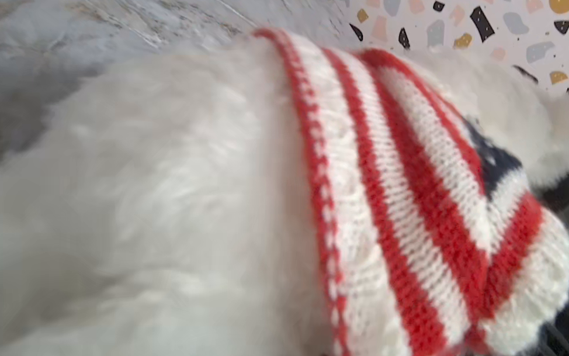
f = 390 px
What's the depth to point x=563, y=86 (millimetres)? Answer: 549 millimetres
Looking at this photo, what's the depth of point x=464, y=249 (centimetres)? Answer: 8.0 centimetres
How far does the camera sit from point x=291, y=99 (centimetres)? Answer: 8.8 centimetres
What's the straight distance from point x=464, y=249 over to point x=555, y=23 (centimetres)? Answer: 64.7 centimetres
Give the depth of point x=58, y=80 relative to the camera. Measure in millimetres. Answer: 270 millimetres
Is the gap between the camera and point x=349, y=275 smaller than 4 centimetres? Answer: No
